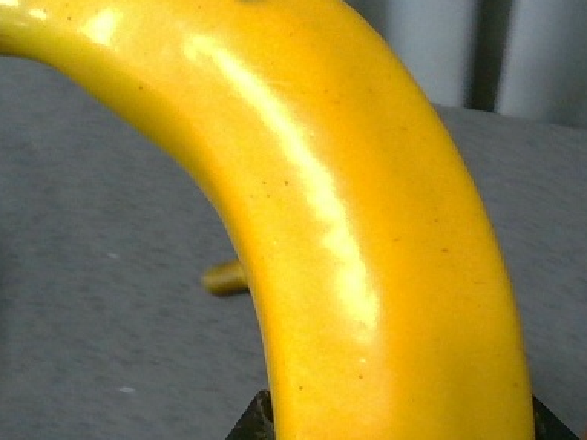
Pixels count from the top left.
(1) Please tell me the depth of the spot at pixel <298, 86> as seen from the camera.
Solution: Relative to the camera, the spot at pixel <298, 86> sits at a depth of 7.9 centimeters.
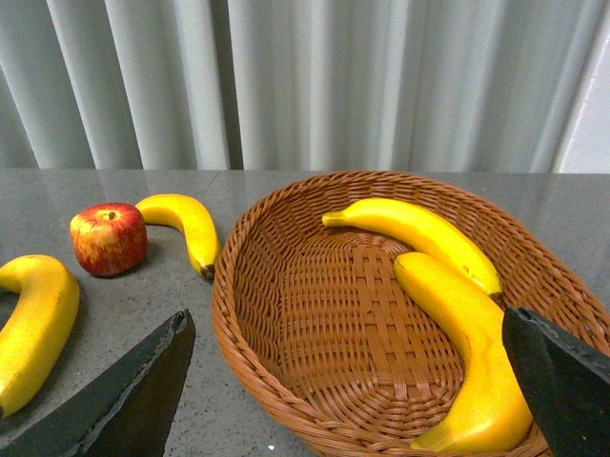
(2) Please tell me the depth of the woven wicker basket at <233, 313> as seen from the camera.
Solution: Relative to the camera, the woven wicker basket at <233, 313> sits at a depth of 23.4 centimeters.
